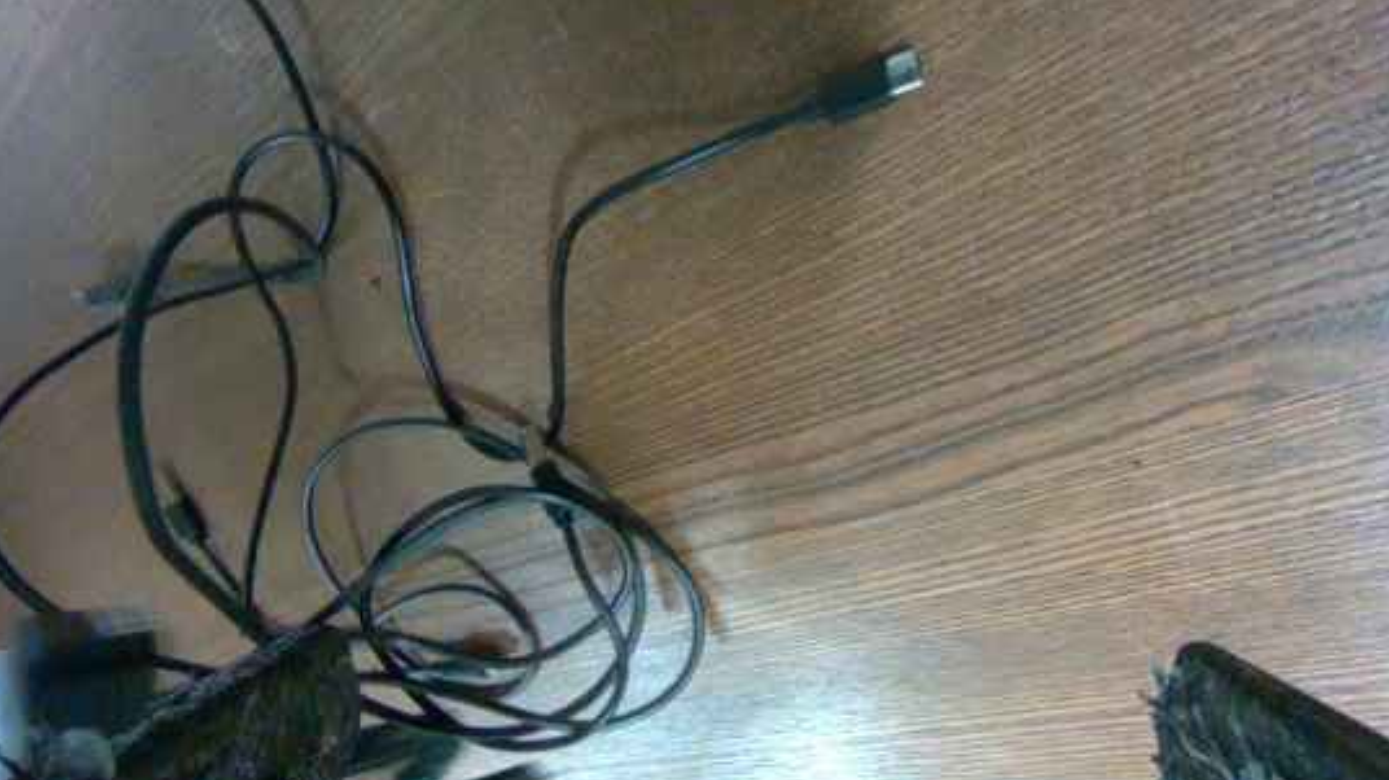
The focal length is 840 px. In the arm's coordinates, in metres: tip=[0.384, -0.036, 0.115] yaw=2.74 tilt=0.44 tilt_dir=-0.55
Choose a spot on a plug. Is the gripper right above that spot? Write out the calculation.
Plug: at (859, 91)
Going straight down, the gripper lands at: (990, 351)
Gap right in the image: about -0.035 m
Gap up in the image: about 0.058 m
Image right, in the arm's axes = (cos(yaw), sin(yaw)) = (cos(2.74), sin(2.74)) = (-0.920, 0.391)
Image up, in the arm's axes = (-sin(yaw), cos(yaw)) = (-0.391, -0.920)
Move = gap right * image right + gap up * image up = -0.035 * (-0.920, 0.391) + 0.058 * (-0.391, -0.920) = (0.010, -0.067) m
Goal = tip + move = (0.384, -0.036) + (0.010, -0.067) = (0.394, -0.103) m
Distance to move = sqrt(0.010^2 + (-0.067)^2) = 0.068 m
Lined up (within 0.02 m)? 0.068 >= 0.02, so no
